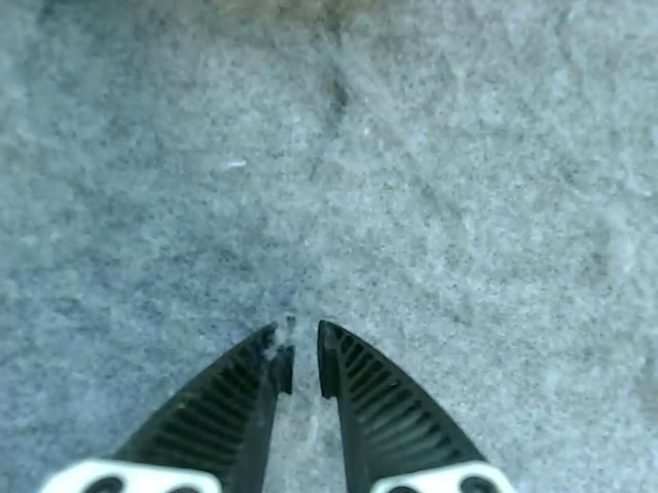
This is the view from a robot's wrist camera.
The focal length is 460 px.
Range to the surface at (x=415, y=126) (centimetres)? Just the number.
14.1

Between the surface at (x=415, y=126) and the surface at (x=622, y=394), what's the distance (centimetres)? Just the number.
10.2

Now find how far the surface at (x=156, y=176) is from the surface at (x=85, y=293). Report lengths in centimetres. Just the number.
3.7

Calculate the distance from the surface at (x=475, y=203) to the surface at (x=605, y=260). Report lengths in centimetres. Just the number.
4.4

